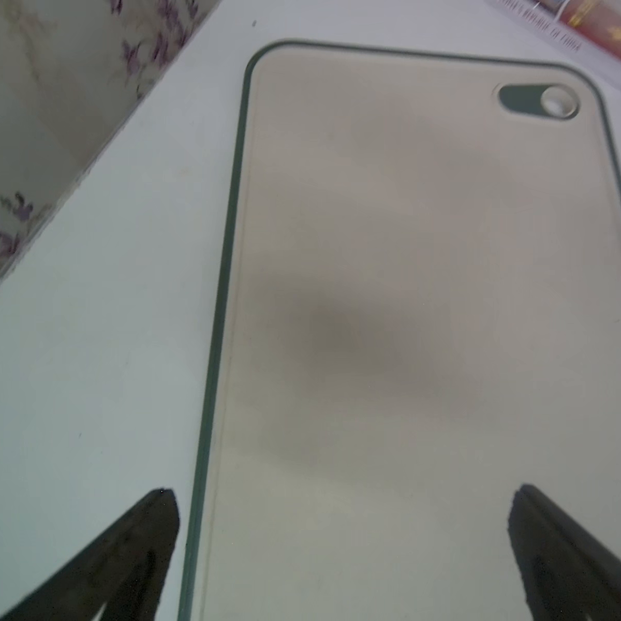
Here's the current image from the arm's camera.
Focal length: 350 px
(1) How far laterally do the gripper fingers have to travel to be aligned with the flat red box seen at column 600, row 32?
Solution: right 23.9 centimeters
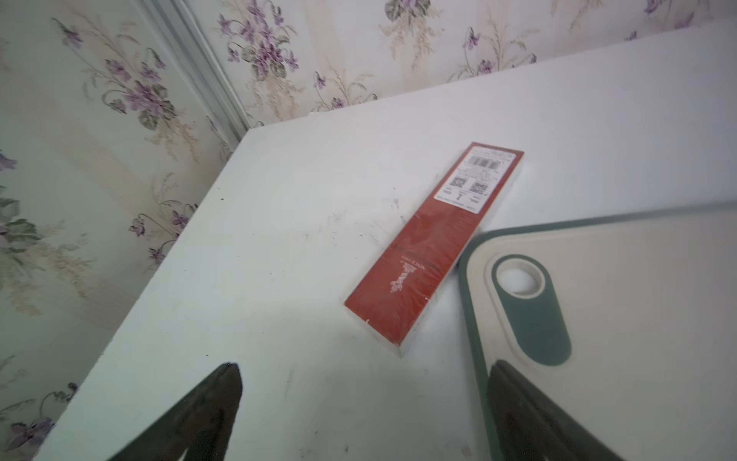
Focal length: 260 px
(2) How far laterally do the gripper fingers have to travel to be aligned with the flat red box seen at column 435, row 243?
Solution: right 5.5 centimeters
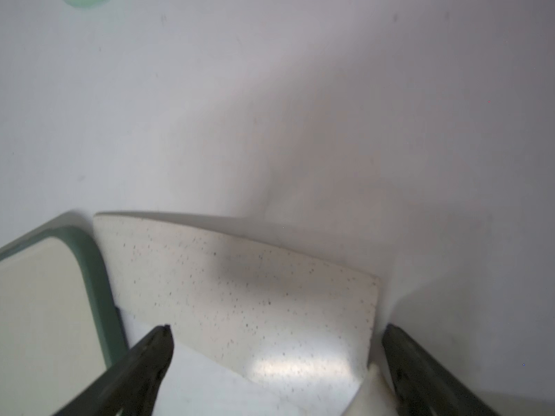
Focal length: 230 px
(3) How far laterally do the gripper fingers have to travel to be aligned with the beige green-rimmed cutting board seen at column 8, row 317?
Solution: left 22.8 centimeters
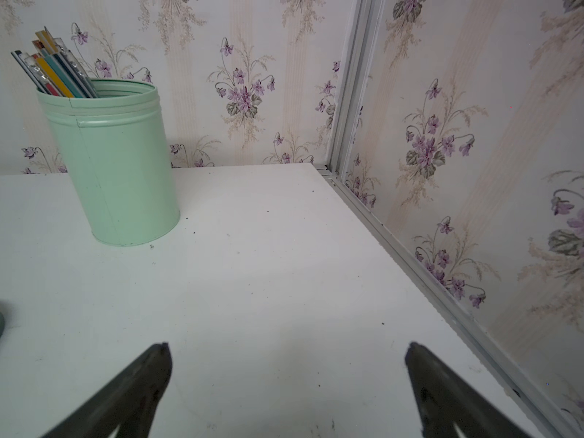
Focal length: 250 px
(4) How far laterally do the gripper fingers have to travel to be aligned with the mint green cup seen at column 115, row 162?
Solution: left 16.9 centimeters
